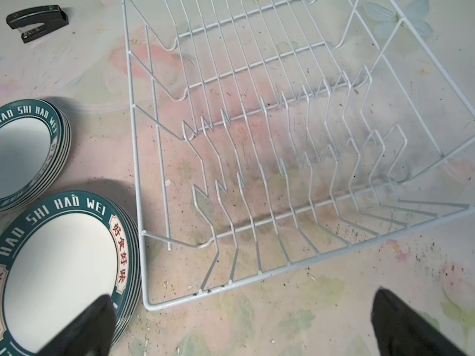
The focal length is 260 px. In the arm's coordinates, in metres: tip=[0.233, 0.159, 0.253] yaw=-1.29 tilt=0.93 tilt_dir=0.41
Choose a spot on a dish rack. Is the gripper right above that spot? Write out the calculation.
Dish rack: pixel (313, 142)
Spot straight below the gripper: (272, 295)
Error right in the picture ≈ 0.069 m
Error up in the picture ≈ 0.183 m
Picture right, in the arm's axes = (cos(yaw), sin(yaw)) = (cos(-1.29), sin(-1.29)) = (0.277, -0.961)
Picture up, in the arm's axes = (-sin(yaw), cos(yaw)) = (0.961, 0.277)
Move = error right · picture right + error up · picture up = 0.069 · (0.277, -0.961) + 0.183 · (0.961, 0.277) = (0.195, -0.016) m
Target = tip + move = (0.233, 0.159) + (0.195, -0.016) = (0.428, 0.143) m
Distance to move = √(0.195² + (-0.016)²) = 0.196 m
Lined up (within 0.02 m)? 0.196 ≥ 0.02, so no
